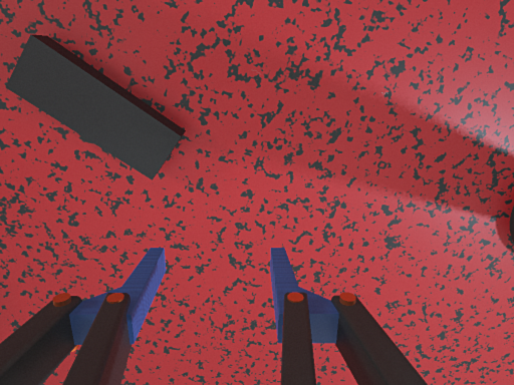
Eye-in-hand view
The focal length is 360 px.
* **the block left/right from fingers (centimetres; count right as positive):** -8
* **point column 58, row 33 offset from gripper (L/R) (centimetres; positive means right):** -11
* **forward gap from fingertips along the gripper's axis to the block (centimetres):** 10
